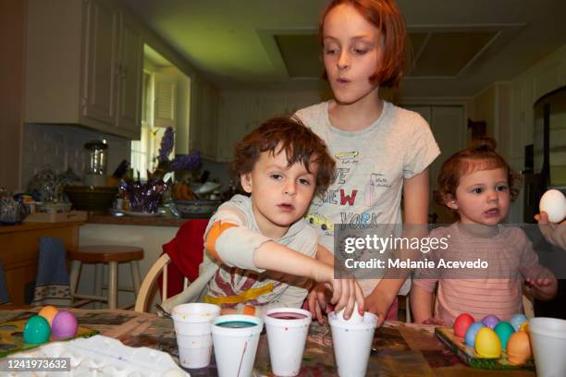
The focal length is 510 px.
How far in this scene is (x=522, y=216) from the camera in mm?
5180

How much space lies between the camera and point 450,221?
1750mm

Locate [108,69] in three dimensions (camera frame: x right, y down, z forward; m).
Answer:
(-1.18, -0.81, 3.46)

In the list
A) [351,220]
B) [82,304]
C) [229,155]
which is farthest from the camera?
[229,155]

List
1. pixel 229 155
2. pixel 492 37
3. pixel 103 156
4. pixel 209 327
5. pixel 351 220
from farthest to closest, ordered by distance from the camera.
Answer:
1. pixel 229 155
2. pixel 492 37
3. pixel 103 156
4. pixel 351 220
5. pixel 209 327

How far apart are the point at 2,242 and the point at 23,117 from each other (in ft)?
3.43

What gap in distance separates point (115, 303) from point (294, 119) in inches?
64.9

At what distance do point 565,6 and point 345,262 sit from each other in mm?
3159

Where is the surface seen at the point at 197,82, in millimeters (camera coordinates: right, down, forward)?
(-930, -1152, 5539)

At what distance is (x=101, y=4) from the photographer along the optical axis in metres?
3.32

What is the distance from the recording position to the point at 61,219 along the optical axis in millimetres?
2738

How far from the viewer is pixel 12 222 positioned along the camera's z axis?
2369 millimetres

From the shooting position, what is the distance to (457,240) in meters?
1.40

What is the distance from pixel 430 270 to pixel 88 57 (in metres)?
2.58

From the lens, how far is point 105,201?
3170 millimetres

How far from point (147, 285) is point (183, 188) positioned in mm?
2204

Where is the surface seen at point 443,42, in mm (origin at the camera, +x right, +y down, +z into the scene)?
(1349, -1232, 4281)

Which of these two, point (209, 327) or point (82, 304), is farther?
point (82, 304)

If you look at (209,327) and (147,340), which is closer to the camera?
(209,327)

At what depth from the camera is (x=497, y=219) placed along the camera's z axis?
4.50 feet

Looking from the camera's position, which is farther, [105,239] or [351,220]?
[105,239]

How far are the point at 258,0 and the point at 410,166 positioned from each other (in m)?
2.57

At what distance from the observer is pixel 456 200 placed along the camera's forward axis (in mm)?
1439
